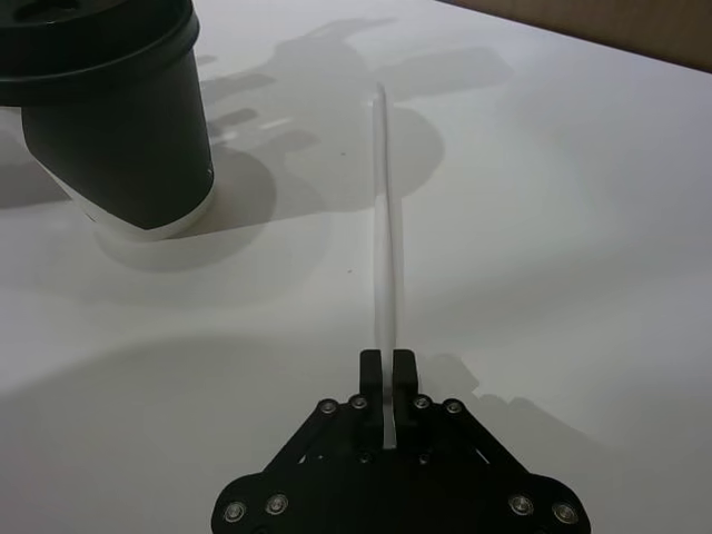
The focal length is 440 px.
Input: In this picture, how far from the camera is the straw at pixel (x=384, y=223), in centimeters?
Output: 22.8
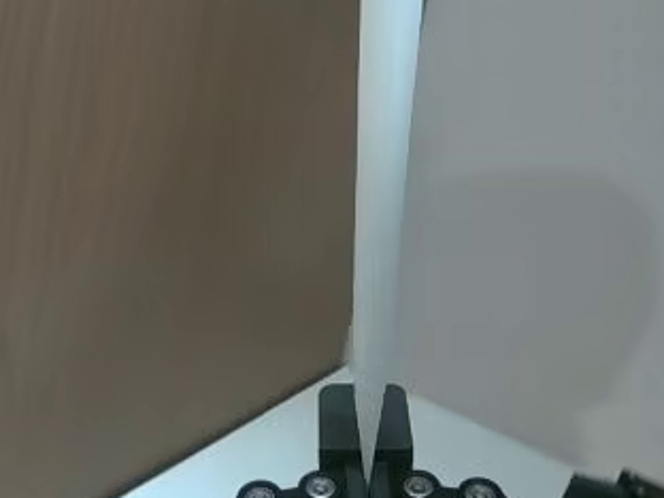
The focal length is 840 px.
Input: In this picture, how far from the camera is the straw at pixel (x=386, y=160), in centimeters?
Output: 14.7
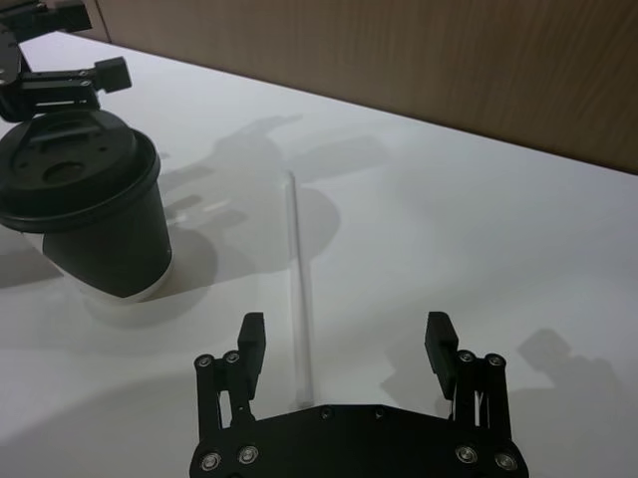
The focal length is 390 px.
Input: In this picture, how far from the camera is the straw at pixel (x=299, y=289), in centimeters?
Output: 27.9
